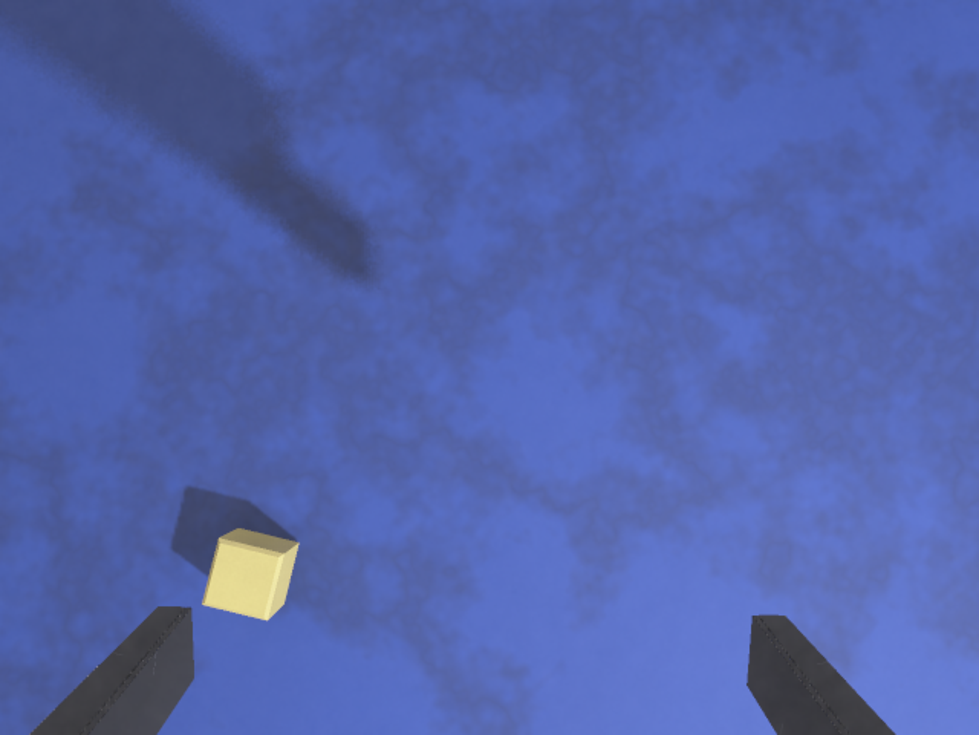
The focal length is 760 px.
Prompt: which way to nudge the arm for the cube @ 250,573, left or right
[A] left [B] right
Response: [A]

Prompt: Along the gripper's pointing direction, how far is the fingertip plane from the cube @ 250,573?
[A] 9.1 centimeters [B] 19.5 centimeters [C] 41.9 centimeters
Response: [A]

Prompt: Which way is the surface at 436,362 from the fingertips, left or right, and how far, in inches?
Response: 0.5 inches left

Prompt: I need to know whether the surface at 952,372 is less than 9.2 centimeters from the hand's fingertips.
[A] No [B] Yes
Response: [A]

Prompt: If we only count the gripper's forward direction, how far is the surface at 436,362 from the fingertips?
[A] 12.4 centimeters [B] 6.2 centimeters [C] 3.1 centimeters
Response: [A]

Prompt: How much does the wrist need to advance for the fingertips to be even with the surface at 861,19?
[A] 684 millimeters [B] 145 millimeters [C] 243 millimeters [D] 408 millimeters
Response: [B]

